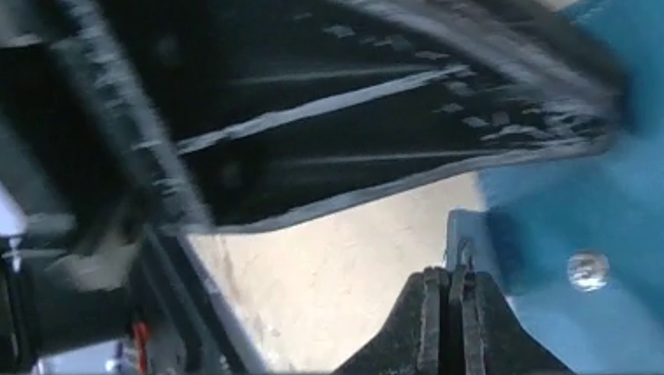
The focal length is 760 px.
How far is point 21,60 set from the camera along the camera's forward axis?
0.12 metres

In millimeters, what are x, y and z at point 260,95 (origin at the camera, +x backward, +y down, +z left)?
(-138, -16, 12)

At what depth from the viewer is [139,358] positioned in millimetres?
506

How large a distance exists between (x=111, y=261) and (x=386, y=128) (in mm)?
54

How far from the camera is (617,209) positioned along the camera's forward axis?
0.493 feet

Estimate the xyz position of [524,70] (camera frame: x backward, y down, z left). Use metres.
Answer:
(-0.128, -0.020, -0.034)

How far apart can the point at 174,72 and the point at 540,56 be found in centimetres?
6.3

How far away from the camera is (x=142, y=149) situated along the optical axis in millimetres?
136

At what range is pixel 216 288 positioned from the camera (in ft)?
1.38

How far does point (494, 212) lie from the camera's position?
186mm

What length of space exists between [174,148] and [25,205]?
0.03 m

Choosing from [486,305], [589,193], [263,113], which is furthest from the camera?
[589,193]

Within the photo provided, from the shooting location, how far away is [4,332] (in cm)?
46.1

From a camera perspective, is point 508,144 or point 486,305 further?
point 508,144

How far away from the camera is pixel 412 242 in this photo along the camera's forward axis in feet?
0.82

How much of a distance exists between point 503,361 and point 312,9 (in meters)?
0.07

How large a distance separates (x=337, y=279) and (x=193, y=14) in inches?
7.25

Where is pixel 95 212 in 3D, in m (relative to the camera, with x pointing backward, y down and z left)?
(-0.142, 0.004, 0.040)

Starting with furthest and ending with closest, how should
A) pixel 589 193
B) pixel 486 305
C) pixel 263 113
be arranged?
pixel 589 193
pixel 263 113
pixel 486 305

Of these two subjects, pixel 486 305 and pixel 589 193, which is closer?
pixel 486 305

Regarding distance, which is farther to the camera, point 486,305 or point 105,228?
point 105,228

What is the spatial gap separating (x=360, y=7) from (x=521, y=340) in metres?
0.06

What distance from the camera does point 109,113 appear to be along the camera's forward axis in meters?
0.13
